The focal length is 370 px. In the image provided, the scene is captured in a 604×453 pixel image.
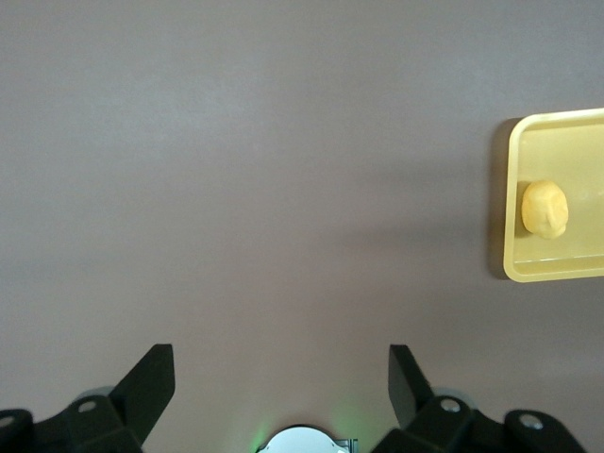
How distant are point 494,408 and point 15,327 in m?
0.883

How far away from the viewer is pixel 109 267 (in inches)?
24.39

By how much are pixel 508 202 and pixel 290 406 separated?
51.7cm

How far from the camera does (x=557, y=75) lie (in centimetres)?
53.4

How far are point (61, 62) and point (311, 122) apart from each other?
38.4 cm

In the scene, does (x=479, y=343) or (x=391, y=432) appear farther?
(x=479, y=343)

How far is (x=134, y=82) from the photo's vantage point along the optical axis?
0.548 meters

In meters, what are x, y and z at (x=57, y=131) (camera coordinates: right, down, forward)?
(-0.388, -0.155, 0.567)

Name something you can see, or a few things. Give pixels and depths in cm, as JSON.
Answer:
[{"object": "tray", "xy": [558, 269], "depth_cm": 59.3}, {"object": "potato", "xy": [544, 209], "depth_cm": 54.5}]

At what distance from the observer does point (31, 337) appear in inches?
25.79

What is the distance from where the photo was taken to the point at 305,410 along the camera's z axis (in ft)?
2.228

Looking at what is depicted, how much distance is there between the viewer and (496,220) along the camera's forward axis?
588 millimetres

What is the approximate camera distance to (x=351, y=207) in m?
0.587

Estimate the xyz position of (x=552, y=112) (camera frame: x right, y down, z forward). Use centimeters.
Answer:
(37.4, -17.8, 54.8)

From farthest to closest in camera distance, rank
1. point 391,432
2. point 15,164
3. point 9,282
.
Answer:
1. point 9,282
2. point 15,164
3. point 391,432

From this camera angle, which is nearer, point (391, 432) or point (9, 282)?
point (391, 432)

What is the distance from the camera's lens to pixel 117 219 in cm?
59.9

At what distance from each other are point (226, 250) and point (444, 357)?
426 millimetres
